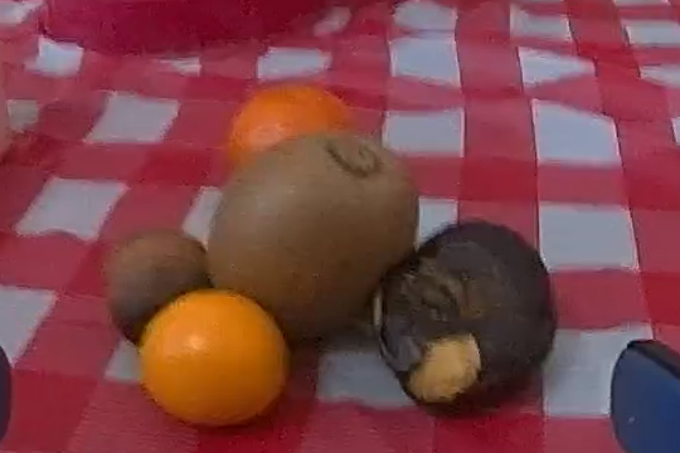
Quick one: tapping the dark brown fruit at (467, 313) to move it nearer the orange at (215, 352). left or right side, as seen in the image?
right
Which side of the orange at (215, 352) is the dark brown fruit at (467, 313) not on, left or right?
left
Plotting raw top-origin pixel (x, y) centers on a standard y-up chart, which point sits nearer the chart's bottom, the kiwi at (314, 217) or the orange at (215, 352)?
the kiwi
